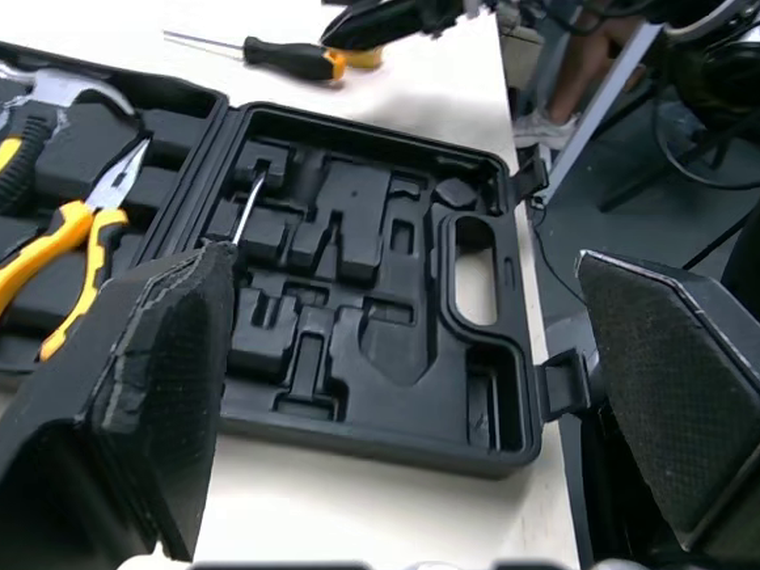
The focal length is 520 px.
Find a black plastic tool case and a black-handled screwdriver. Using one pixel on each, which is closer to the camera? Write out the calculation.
Black plastic tool case: at (357, 358), depth ≈ 26.2 cm
Black-handled screwdriver: at (308, 60), depth ≈ 41.9 cm
Comparison: 26.2 < 41.9
Answer: black plastic tool case
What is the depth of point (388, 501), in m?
0.233
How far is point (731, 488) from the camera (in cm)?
6.1
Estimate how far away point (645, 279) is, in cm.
7.7
